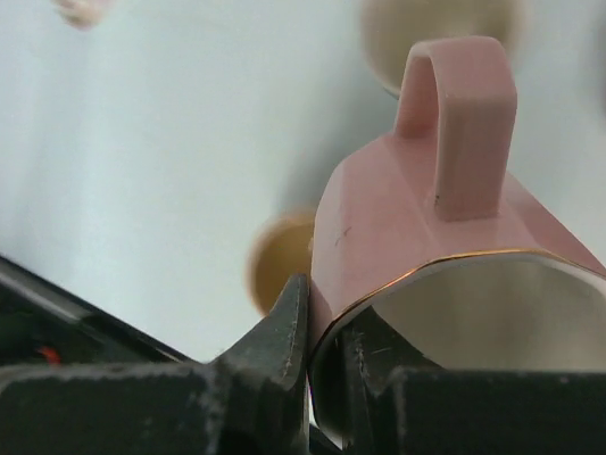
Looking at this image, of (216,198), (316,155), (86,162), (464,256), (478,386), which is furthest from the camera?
(86,162)

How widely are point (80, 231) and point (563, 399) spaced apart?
52.4 cm

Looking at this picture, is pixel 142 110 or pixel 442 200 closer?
pixel 442 200

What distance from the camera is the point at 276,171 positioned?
1.266ft

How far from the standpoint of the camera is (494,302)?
0.138 m

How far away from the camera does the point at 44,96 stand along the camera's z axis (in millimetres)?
489

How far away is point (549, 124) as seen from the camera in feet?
0.974

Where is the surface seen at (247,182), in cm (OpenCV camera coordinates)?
(-4.9, -4.0, 39.9)

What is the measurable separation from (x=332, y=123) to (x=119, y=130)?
0.225 metres

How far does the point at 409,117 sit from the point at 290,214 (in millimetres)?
251

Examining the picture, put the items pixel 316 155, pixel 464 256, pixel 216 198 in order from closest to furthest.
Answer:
pixel 464 256 < pixel 316 155 < pixel 216 198

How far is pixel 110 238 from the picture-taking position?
18.53 inches

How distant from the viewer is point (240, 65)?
390 millimetres

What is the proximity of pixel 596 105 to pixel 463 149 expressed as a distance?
0.856 ft

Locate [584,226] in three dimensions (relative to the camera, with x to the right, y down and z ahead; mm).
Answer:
(194, 0, 293)

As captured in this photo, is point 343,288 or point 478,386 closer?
point 478,386

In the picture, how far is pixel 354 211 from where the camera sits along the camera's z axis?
12.3 centimetres

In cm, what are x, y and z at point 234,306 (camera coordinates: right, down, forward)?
(-6.3, 7.3, 41.6)

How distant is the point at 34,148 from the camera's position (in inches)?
19.83

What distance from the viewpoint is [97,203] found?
1.555 ft

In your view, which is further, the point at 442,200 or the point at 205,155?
the point at 205,155

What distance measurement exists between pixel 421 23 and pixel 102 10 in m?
0.342

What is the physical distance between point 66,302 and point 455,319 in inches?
18.87
